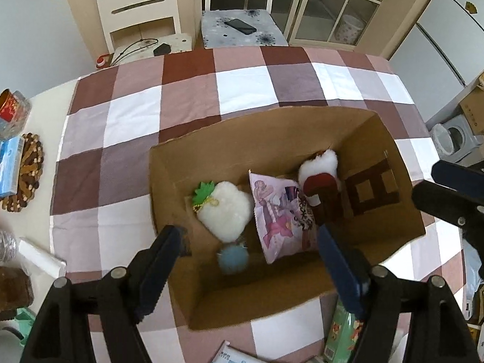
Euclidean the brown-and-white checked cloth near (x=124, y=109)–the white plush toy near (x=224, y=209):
27 cm
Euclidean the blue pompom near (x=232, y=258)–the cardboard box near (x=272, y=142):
16 cm
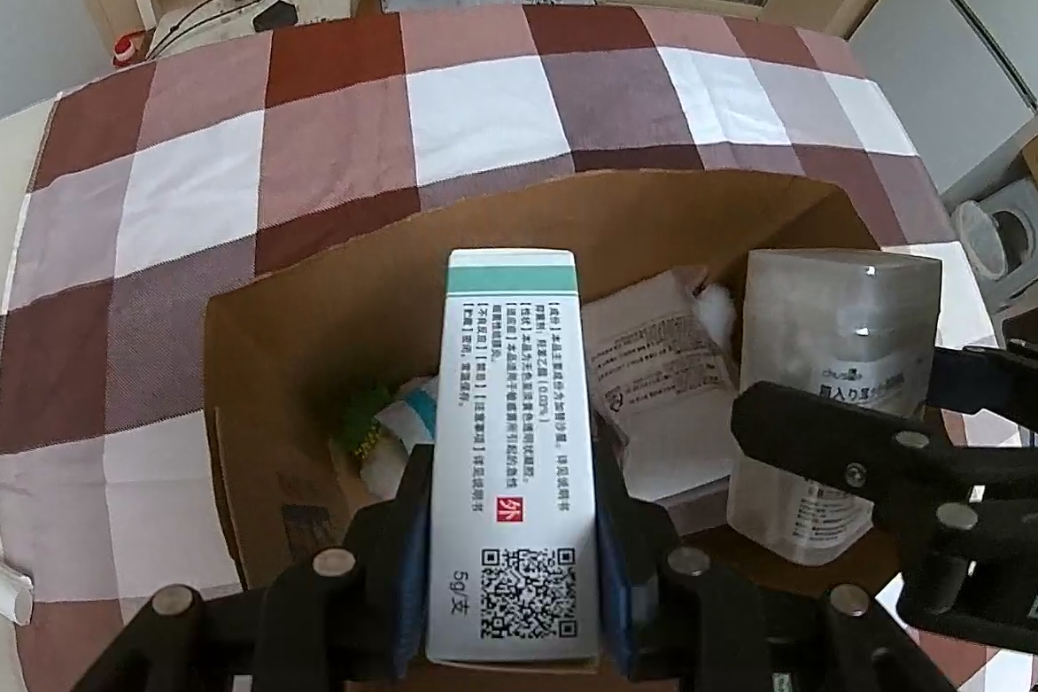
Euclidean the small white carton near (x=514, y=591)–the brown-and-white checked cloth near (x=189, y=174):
36 cm
